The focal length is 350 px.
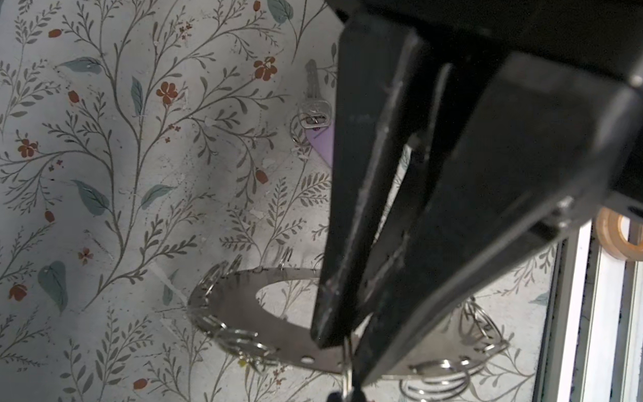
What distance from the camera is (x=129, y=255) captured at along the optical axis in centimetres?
25.9

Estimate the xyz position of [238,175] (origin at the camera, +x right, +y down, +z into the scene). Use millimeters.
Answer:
(-61, -17, 266)

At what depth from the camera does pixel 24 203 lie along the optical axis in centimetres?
26.7

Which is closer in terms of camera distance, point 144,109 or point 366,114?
point 366,114

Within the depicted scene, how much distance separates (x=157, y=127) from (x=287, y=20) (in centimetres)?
12.7

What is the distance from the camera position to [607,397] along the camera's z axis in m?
0.237

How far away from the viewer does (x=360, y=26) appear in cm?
8.1

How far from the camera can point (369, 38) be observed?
79 mm

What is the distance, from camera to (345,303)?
95mm

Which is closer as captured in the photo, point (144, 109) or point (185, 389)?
point (185, 389)

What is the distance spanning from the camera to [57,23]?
11.28 inches

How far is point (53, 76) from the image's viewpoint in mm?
280

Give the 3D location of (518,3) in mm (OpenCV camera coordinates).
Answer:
(35, -33, 60)

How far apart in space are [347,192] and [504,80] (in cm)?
4.1

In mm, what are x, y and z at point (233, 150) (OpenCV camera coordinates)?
(-65, -35, 269)

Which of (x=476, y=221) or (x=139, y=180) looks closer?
(x=476, y=221)

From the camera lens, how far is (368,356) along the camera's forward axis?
0.086 metres

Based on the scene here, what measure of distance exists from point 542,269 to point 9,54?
43.2 cm

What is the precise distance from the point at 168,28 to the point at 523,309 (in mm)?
339

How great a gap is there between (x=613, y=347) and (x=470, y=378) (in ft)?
0.373

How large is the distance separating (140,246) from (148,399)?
0.324 feet
